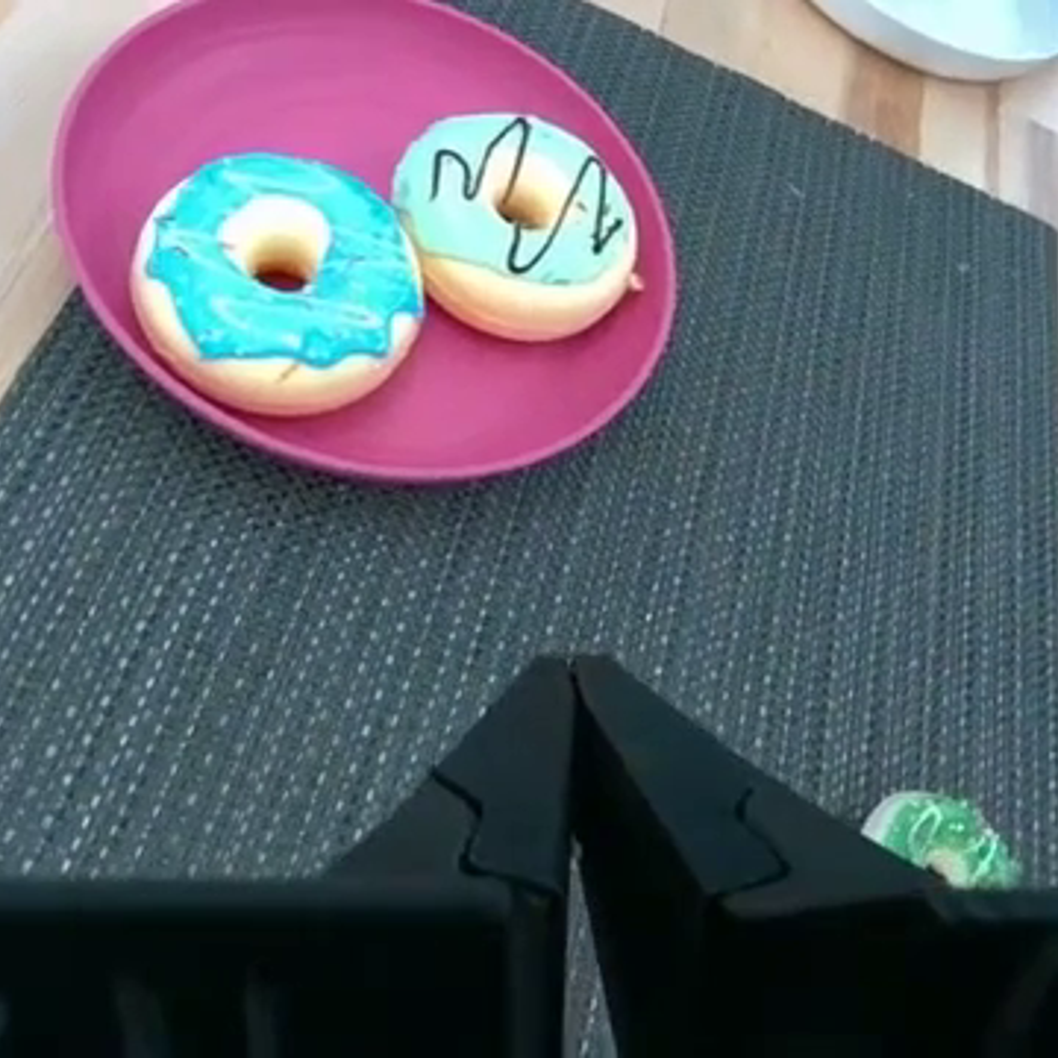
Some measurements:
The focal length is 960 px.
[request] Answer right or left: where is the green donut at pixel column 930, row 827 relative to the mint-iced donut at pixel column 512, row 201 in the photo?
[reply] right
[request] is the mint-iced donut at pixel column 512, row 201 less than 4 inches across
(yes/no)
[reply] yes
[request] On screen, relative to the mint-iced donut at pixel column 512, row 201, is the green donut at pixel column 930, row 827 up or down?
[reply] down
